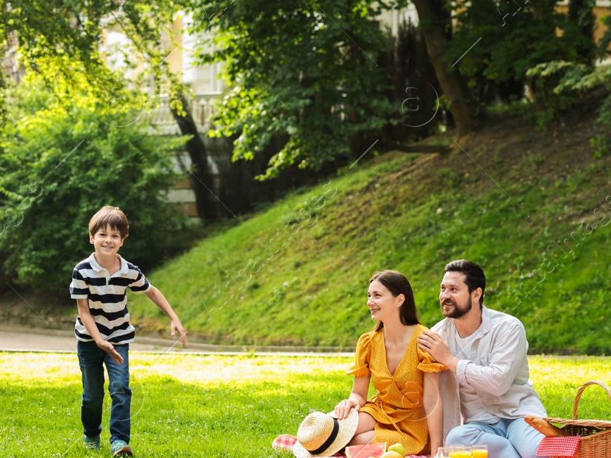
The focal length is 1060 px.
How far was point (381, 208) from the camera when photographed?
78.3ft

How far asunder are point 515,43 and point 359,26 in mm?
3254

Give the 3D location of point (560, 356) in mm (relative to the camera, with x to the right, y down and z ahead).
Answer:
(3806, 1913, 15990)

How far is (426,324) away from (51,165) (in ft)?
46.3

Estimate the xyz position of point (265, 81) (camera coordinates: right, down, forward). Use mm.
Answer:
(-863, -3137, 22627)

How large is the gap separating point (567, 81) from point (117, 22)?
871cm

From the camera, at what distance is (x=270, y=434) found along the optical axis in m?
8.22

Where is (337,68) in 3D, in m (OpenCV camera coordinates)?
(0.67, -3.35, 22.33)

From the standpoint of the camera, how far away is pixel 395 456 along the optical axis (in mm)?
6534

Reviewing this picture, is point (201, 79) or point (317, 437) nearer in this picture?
point (317, 437)

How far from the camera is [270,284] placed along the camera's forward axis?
23.7 m

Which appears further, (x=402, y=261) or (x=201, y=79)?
(x=201, y=79)

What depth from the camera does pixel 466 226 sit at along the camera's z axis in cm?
2104

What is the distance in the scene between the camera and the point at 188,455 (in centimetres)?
709

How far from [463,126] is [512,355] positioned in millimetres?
18287

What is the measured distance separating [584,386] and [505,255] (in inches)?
518

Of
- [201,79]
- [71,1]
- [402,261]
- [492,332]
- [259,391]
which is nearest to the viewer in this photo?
[492,332]

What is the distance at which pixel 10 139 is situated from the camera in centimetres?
2988

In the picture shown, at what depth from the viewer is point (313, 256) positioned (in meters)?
23.7

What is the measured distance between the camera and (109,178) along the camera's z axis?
2855cm

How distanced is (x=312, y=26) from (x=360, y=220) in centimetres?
456

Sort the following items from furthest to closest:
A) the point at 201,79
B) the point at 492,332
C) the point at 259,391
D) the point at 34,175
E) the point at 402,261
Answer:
the point at 201,79
the point at 34,175
the point at 402,261
the point at 259,391
the point at 492,332

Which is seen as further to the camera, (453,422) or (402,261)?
(402,261)
